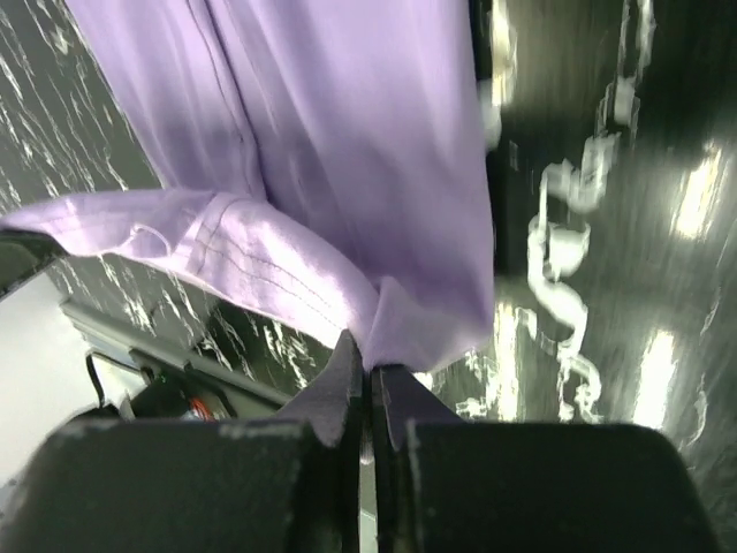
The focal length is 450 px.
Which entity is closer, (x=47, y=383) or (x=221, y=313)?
(x=221, y=313)

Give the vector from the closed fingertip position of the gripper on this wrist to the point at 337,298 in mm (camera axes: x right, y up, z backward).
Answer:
(-10, 14, -2)

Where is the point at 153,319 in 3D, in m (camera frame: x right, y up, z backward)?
(-0.247, -0.043, -0.505)

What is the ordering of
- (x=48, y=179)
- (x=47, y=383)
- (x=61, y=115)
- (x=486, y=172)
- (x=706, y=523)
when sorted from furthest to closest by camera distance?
(x=47, y=383) > (x=48, y=179) > (x=61, y=115) > (x=486, y=172) > (x=706, y=523)

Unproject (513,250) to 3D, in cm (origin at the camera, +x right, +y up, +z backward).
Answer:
(5.9, 1.3, -19.2)

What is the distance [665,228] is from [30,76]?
1.384 feet

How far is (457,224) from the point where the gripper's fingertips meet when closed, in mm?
68

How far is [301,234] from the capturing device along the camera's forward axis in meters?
0.168

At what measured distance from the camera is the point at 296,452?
0.113 feet

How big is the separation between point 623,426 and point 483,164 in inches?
5.79

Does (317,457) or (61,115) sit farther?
(61,115)

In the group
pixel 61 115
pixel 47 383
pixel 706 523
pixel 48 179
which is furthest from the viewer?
pixel 47 383

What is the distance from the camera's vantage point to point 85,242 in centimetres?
21.1

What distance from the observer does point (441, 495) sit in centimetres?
3.1

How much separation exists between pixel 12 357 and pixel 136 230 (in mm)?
686

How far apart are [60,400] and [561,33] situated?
2.936 ft

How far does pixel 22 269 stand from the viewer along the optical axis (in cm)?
22.7

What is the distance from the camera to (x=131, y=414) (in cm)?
52.6

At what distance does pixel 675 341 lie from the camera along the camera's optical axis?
0.573ft

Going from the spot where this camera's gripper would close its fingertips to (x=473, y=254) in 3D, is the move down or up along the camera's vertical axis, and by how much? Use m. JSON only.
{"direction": "up", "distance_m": 0.031}

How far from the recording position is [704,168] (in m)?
0.136

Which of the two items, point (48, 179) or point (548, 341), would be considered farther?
point (48, 179)

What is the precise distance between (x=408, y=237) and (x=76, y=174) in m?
0.339

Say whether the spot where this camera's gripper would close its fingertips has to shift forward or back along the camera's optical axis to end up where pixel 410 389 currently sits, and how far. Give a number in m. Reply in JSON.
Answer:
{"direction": "back", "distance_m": 0.056}

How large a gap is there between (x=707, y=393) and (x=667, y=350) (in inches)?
0.96

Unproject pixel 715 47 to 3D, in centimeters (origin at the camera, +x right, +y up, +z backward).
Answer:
(9.1, 6.2, -11.9)

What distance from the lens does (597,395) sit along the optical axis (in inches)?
8.38
